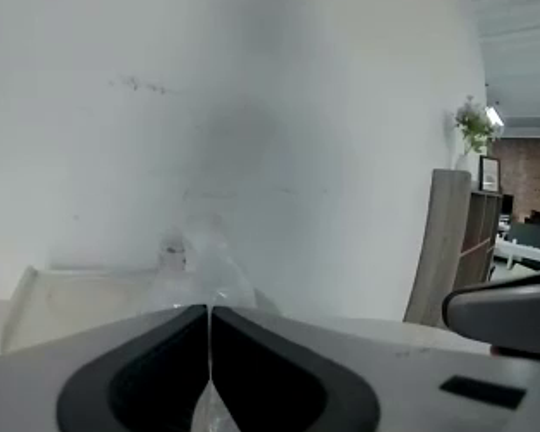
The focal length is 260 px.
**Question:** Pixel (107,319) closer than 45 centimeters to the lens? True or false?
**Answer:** true

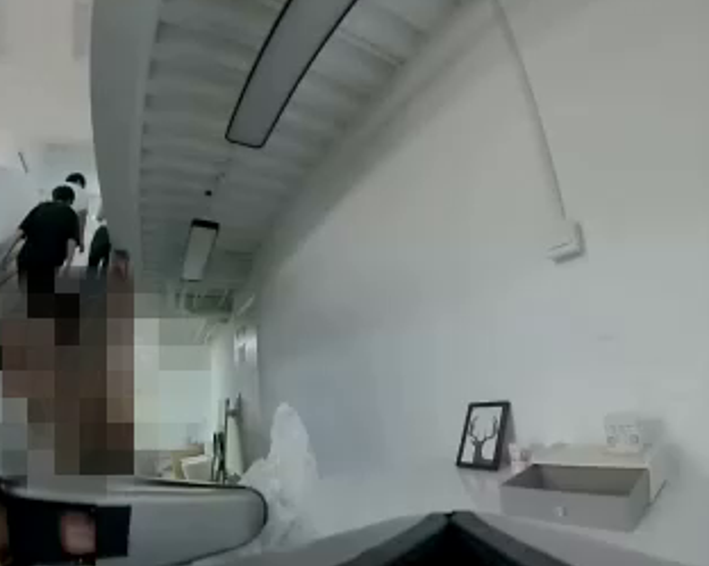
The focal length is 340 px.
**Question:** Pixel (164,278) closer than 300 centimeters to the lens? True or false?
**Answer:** false

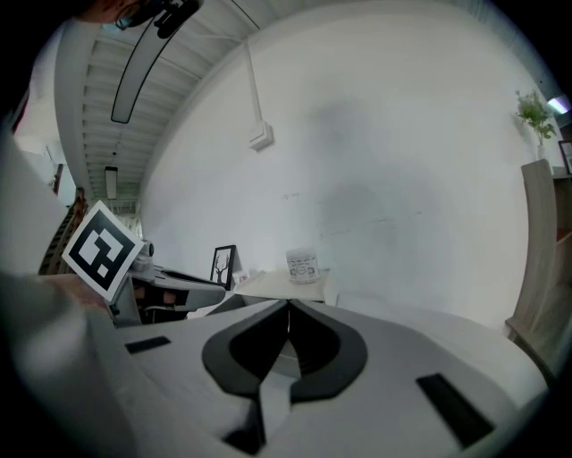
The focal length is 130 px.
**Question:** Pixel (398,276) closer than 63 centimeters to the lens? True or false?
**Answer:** true

